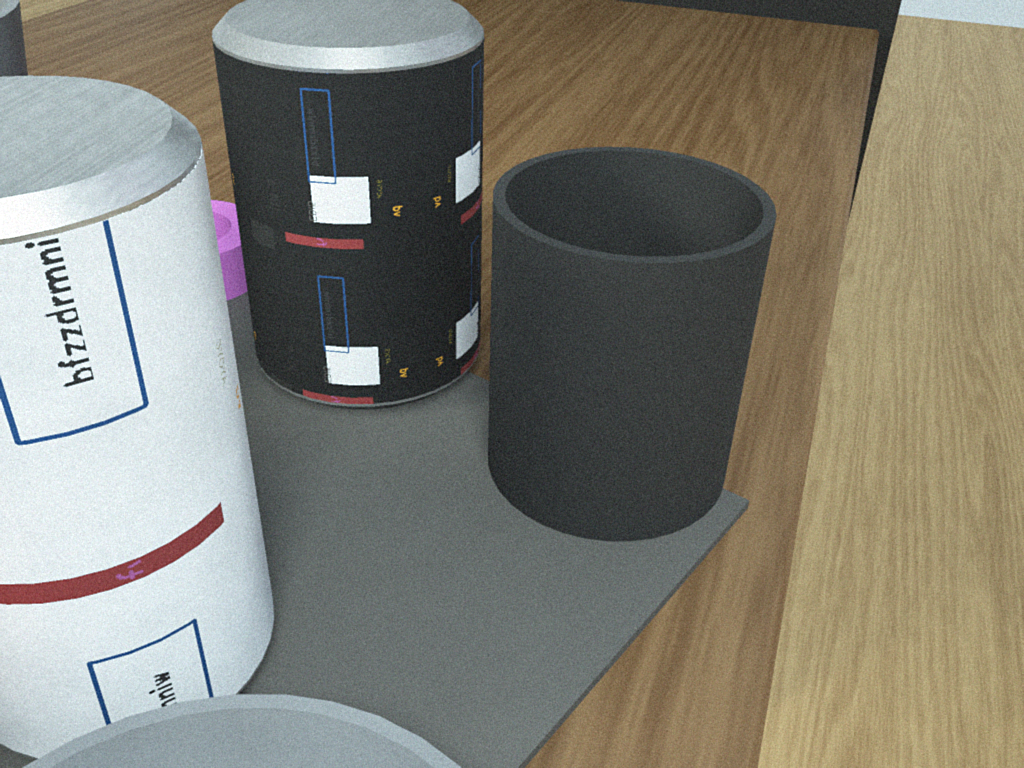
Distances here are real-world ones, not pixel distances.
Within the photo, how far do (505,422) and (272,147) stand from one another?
0.094 metres

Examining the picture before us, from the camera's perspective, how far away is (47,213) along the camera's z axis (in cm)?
13.8

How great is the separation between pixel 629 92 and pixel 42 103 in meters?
0.454

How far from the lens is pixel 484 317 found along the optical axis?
0.359 metres

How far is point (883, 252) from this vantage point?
225.3cm

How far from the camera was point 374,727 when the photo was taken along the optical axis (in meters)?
0.173

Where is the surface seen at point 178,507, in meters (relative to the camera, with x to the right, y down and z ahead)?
(-0.060, 0.022, 0.175)

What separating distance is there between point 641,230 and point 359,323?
0.085 meters

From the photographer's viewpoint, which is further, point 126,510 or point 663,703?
point 663,703

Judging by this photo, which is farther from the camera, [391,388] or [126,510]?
[391,388]

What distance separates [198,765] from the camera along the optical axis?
17.6cm

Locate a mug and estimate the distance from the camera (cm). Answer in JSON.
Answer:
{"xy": [620, 335], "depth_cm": 22.3}

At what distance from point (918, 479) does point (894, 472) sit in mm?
37

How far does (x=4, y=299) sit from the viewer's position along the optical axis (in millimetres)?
139

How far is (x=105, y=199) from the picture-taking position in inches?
5.62

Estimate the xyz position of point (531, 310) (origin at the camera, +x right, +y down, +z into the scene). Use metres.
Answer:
(0.005, -0.017, 0.231)

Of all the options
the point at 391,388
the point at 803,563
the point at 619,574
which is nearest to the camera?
the point at 619,574

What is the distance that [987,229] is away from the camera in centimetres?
237.3
